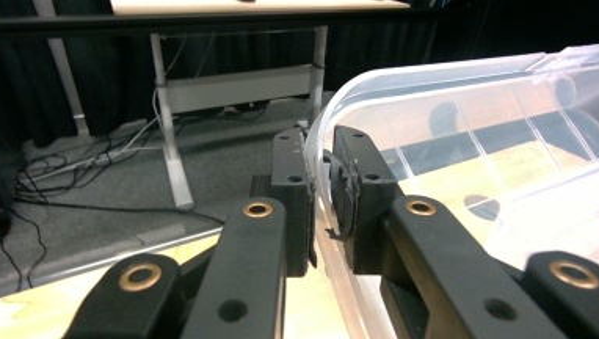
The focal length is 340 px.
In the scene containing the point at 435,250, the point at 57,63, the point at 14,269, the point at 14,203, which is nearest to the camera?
the point at 435,250

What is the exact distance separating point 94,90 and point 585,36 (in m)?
1.953

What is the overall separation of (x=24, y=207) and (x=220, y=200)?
755mm

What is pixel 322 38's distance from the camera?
1586 millimetres

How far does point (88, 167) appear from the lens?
5.075ft

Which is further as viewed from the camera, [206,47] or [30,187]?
[206,47]

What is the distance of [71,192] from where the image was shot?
54.87 inches

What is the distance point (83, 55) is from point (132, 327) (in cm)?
186.4

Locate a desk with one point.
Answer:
[259, 2]

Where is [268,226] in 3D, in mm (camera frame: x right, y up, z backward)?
(-6, -12, -71)

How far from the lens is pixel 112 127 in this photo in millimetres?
1782

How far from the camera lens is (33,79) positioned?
1.525 meters

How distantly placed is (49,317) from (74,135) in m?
1.811

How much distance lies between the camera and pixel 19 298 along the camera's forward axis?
0.269 m

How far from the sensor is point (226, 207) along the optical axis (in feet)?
4.547

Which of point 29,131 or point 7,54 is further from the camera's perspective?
point 29,131

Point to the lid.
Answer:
(463,132)

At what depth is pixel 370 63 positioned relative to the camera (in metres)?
2.361

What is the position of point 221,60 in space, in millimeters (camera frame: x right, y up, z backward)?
(-403, 565, -1742)
